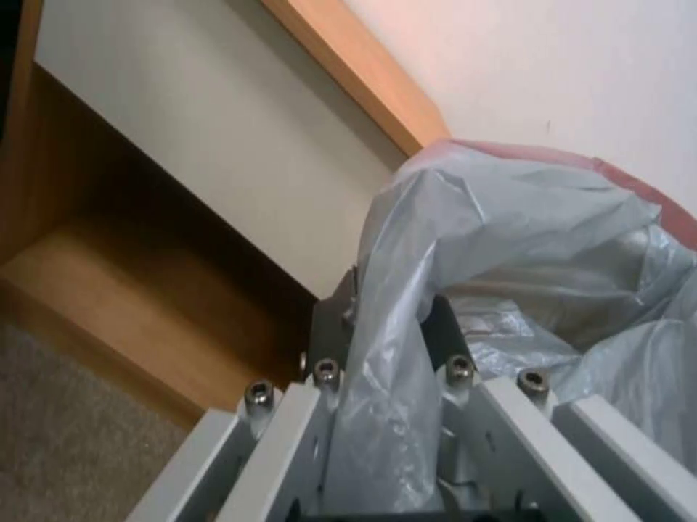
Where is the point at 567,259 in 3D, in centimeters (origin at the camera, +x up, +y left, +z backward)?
(0.1, -8.6, -13.8)

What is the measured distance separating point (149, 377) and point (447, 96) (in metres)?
0.554

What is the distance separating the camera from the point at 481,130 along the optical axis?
0.622 m

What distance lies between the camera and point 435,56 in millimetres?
576

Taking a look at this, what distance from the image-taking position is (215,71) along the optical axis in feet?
0.954

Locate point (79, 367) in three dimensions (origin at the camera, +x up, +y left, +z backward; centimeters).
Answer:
(-10.0, 34.4, -44.9)

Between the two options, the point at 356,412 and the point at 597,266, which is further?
the point at 597,266

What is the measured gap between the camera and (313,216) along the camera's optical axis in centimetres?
33.9

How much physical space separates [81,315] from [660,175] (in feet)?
3.066

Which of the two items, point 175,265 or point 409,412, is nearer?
point 409,412

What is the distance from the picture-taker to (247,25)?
27.6 centimetres

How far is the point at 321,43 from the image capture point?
0.863 ft

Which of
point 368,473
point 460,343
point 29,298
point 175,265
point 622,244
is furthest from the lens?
point 175,265

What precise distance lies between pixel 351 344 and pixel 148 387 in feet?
1.476

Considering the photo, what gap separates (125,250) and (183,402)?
0.193 meters

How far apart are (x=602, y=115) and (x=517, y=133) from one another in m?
0.142

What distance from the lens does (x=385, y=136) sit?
1.001ft

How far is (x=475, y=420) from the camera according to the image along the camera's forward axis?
0.092 metres

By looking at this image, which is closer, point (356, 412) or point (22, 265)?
point (356, 412)

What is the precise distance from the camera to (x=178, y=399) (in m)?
0.463

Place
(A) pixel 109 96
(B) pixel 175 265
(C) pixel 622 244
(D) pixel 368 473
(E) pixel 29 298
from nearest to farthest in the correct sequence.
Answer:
(D) pixel 368 473
(C) pixel 622 244
(A) pixel 109 96
(E) pixel 29 298
(B) pixel 175 265

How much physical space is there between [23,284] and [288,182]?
0.338 m

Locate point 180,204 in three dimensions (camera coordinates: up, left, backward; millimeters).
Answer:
(82, 303, -637)
